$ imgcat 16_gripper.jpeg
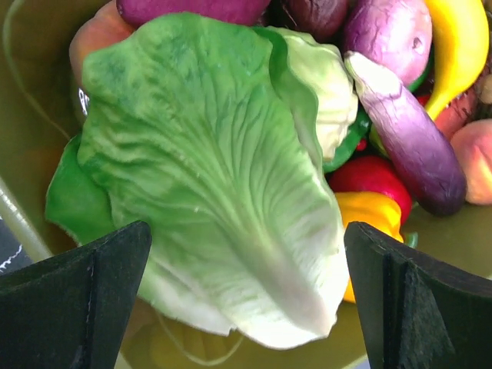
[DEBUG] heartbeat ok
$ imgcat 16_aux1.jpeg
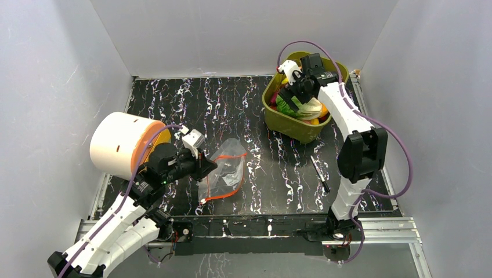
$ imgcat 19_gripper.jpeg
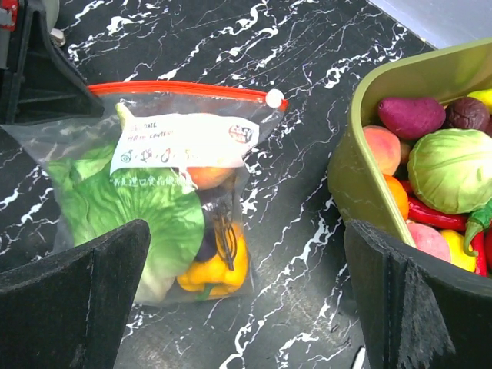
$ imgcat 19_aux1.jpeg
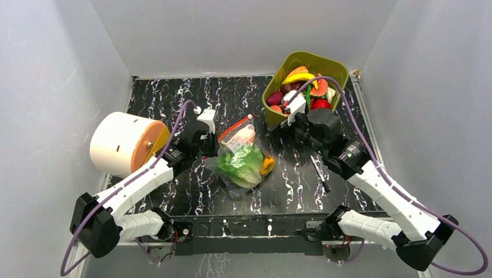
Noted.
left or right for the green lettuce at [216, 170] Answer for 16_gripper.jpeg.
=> left
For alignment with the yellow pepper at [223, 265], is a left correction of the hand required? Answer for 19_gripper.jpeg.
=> yes
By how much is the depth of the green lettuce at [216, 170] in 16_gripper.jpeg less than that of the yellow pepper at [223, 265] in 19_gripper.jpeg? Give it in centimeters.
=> 20.4 cm
